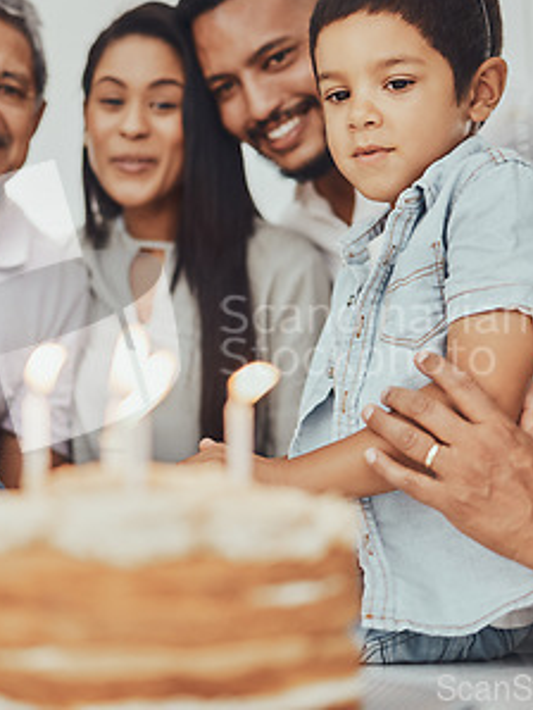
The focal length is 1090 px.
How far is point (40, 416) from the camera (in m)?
0.73
